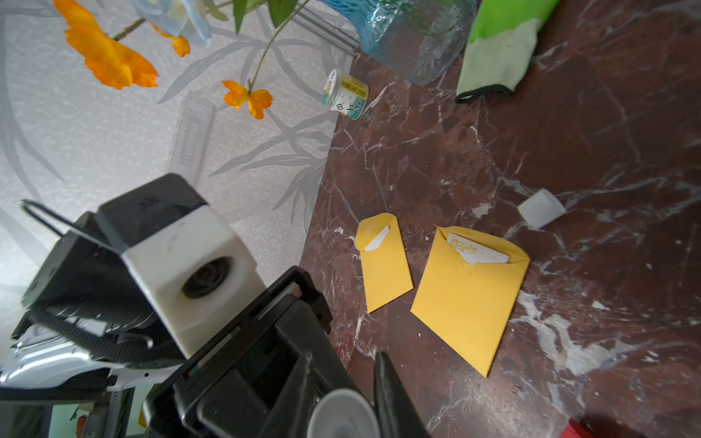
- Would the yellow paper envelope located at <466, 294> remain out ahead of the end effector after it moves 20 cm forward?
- nope
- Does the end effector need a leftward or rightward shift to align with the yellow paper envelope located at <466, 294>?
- right
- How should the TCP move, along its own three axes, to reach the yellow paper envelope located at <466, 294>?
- right 13.0 cm; down 9.5 cm; forward 14.0 cm
